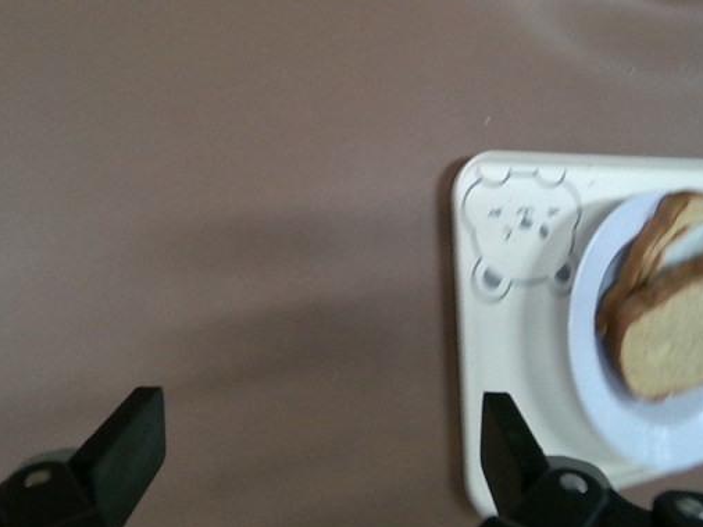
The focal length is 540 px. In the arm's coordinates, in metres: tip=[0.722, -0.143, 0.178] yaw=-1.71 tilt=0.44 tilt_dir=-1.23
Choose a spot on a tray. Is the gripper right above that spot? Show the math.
Tray: pixel (513, 291)
Going straight down, the gripper lands at: (228, 351)
Offset right in the image: about 0.217 m
Offset up in the image: about 0.030 m
Image right, in the arm's axes = (cos(yaw), sin(yaw)) = (cos(-1.71), sin(-1.71)) = (-0.139, -0.990)
Image up, in the arm's axes = (-sin(yaw), cos(yaw)) = (0.990, -0.139)
Move = offset right * image right + offset up * image up = 0.217 * (-0.139, -0.990) + 0.030 * (0.990, -0.139) = (0.000, -0.219) m
Target = tip + move = (0.722, -0.143) + (0.000, -0.219) = (0.722, -0.362) m
Length of the move = sqrt(0.000^2 + (-0.219)^2) = 0.219 m
Lined up (within 0.02 m)? 0.219 >= 0.02, so no
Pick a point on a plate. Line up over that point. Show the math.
Plate: pixel (670, 434)
Going straight down, the gripper lands at: (228, 351)
Offset right in the image: about 0.380 m
Offset up in the image: about -0.099 m
Image right, in the arm's axes = (cos(yaw), sin(yaw)) = (cos(-1.71), sin(-1.71)) = (-0.139, -0.990)
Image up, in the arm's axes = (-sin(yaw), cos(yaw)) = (0.990, -0.139)
Move = offset right * image right + offset up * image up = 0.380 * (-0.139, -0.990) + (-0.099) * (0.990, -0.139) = (-0.151, -0.362) m
Target = tip + move = (0.722, -0.143) + (-0.151, -0.362) = (0.571, -0.505) m
Length of the move = sqrt((-0.151)^2 + (-0.362)^2) = 0.392 m
Already lined up (within 0.02 m)? 0.392 >= 0.02, so no
